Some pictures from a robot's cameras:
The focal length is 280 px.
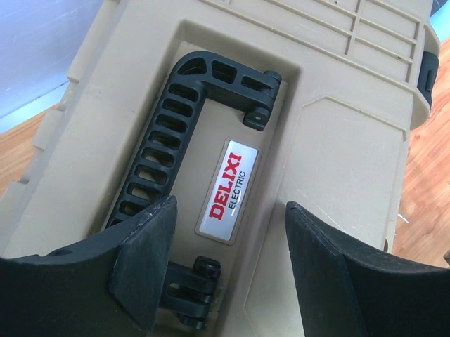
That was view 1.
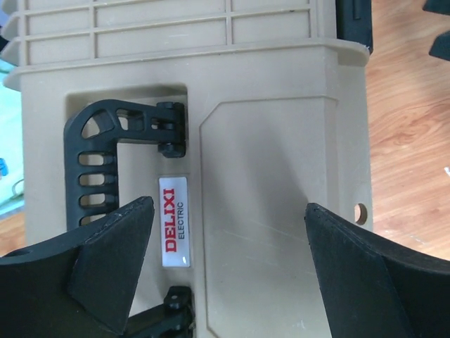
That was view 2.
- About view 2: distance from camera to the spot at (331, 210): 15.2 cm
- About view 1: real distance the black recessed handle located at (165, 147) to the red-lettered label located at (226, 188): 4.2 cm
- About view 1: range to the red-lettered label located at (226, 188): 16.0 cm
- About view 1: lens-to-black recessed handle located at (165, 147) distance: 14.5 cm
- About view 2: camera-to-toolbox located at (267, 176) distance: 15.5 cm
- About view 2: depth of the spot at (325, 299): 11.6 cm
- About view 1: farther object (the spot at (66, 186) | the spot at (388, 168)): the spot at (388, 168)
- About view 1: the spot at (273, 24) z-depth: 17.3 cm
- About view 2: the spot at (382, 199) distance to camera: 35.1 cm
